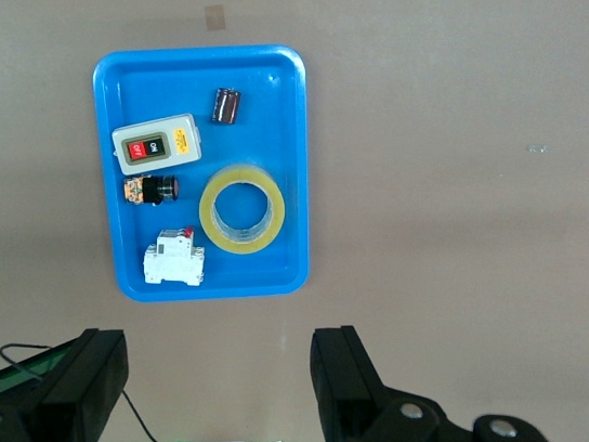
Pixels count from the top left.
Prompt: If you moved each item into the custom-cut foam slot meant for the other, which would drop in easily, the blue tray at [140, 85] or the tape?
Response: the tape

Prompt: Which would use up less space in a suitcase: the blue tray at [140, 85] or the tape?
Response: the tape

